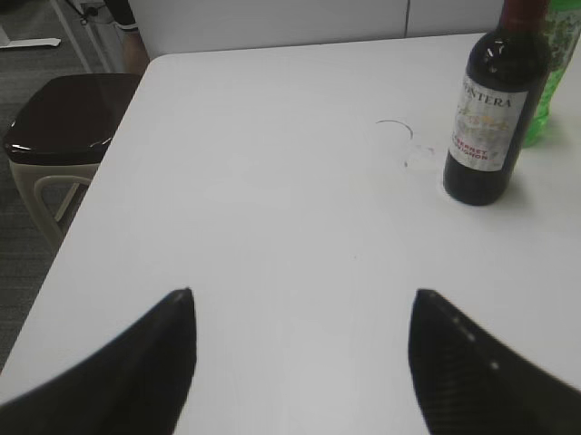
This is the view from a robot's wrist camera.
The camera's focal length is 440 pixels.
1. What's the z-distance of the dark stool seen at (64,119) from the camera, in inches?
38.7 in
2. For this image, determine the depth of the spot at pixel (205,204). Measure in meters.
0.460 m
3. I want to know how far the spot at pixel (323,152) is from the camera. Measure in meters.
0.501 m
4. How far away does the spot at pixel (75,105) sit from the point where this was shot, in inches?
40.1 in
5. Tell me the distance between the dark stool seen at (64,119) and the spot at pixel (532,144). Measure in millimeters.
917 mm
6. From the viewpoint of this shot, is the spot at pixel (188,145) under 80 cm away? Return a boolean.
true
